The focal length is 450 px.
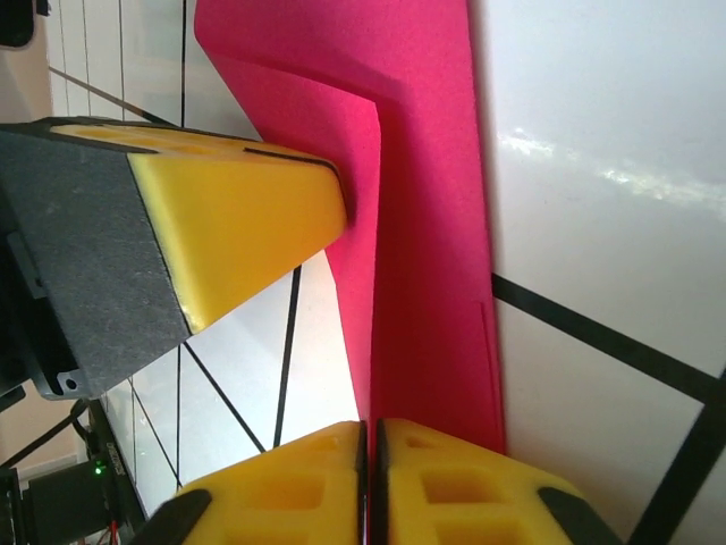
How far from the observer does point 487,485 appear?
6.8 cm

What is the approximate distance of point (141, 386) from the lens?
314mm

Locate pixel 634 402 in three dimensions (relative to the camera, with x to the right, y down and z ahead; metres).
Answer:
(0.040, 0.018, 0.065)

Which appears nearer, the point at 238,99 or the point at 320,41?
the point at 320,41

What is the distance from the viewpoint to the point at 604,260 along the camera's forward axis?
0.066 m

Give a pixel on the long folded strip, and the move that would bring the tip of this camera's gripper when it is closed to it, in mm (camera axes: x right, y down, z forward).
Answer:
(437, 261), offset (12, -37, -6)

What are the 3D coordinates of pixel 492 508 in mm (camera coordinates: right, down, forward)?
(17, 31, 59)

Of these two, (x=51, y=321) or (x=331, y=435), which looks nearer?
(x=331, y=435)

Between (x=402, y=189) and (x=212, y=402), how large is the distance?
155 mm

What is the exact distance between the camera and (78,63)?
34.2cm

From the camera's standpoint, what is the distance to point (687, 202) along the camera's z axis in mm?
57

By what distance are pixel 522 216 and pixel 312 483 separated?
0.055 meters

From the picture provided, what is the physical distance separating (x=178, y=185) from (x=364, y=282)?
44 millimetres

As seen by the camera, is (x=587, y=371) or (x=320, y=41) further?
(x=320, y=41)

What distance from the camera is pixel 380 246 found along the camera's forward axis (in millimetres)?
97

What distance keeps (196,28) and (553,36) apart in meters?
0.122

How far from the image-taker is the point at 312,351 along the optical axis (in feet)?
0.434

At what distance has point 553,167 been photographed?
0.230ft
